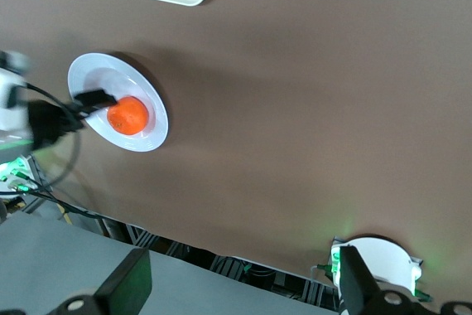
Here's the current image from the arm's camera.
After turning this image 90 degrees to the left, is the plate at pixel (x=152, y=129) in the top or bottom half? bottom
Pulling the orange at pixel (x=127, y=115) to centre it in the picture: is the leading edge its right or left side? right
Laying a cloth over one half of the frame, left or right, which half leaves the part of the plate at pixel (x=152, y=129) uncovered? right
